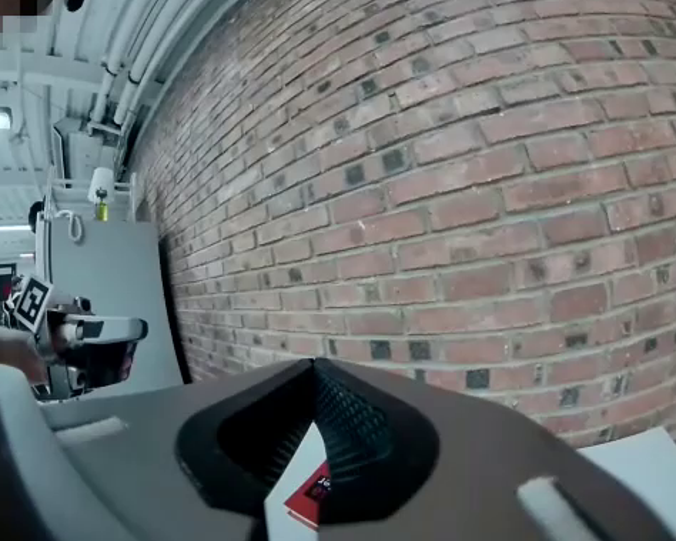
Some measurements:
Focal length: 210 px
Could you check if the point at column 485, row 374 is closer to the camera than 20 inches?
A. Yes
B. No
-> A
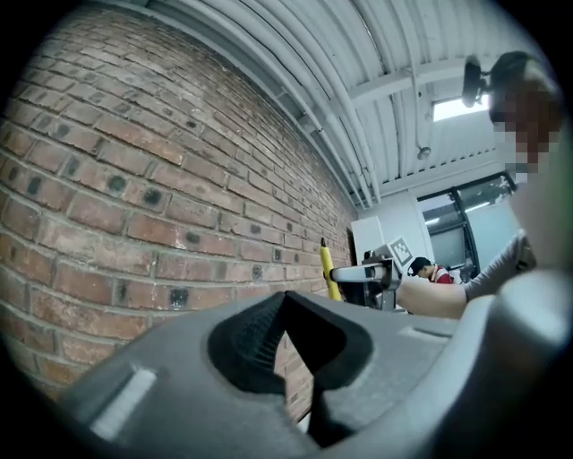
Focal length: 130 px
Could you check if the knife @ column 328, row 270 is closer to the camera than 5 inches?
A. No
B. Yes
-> A
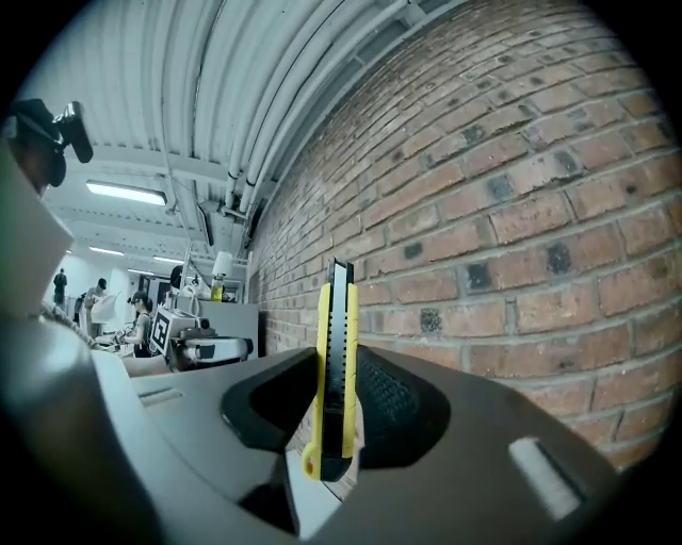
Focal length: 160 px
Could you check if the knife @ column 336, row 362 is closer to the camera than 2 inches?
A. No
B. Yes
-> A
